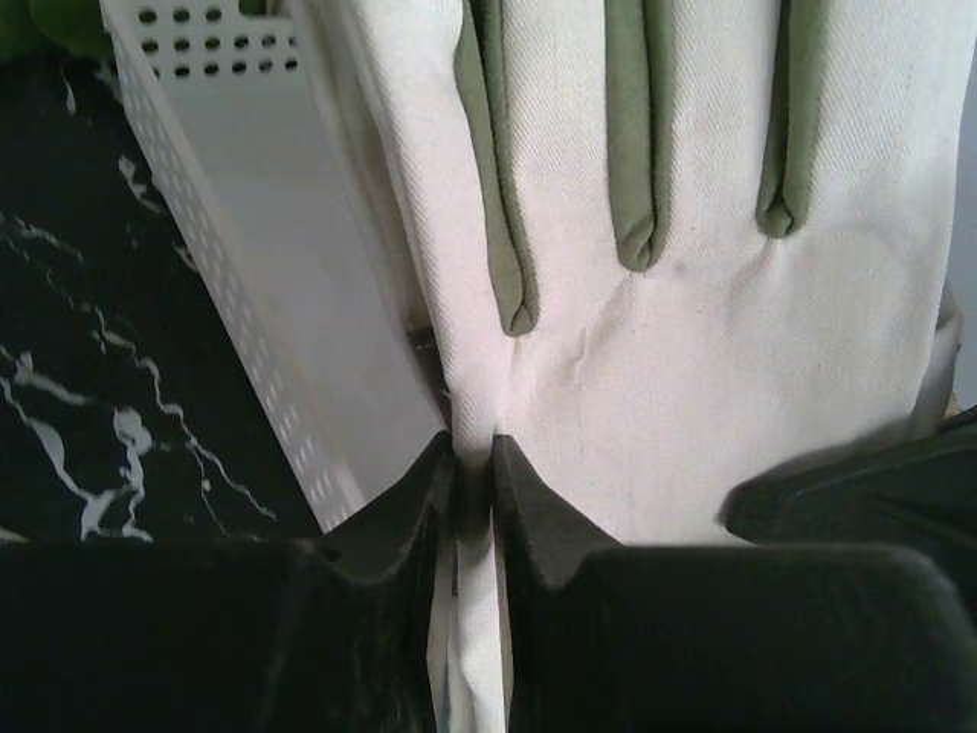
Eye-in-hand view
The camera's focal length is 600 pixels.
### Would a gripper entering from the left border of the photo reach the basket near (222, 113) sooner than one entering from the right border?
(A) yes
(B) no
A

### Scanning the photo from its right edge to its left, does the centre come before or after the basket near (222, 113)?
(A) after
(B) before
B

